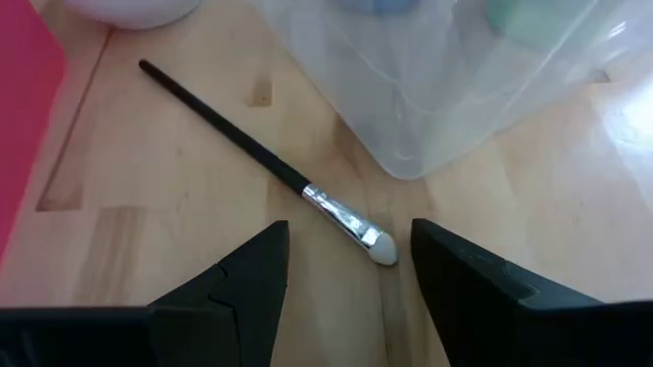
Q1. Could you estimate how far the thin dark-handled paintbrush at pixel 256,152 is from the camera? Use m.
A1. ~0.130 meters

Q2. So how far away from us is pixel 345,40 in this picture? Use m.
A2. ~0.161 meters

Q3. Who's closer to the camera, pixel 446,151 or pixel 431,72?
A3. Pixel 446,151

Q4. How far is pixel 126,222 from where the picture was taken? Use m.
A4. ~0.120 meters

